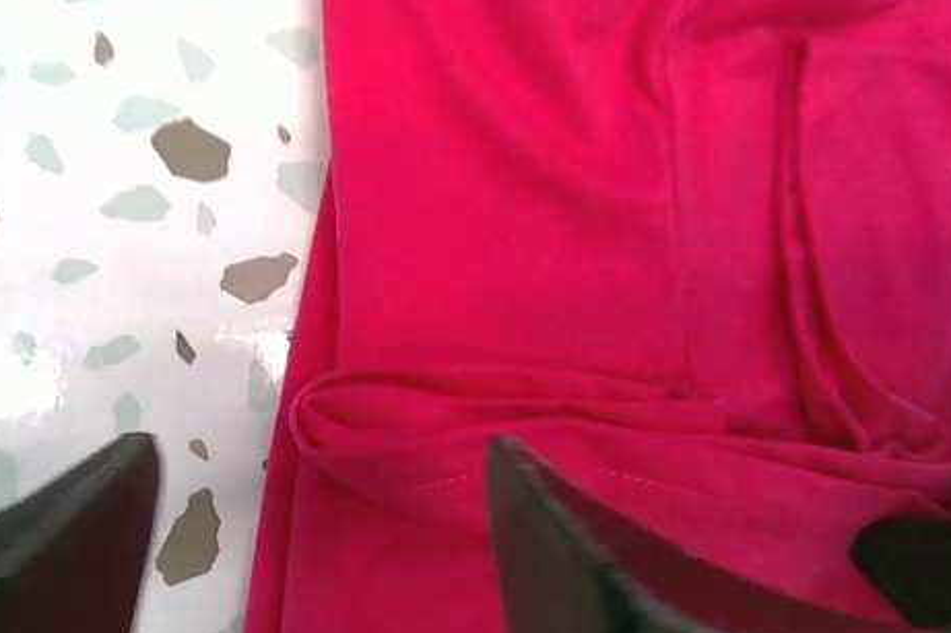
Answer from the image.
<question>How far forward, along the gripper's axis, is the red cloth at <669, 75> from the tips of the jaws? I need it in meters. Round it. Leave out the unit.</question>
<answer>0.12</answer>
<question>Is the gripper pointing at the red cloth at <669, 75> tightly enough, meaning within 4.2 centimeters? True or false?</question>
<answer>false</answer>
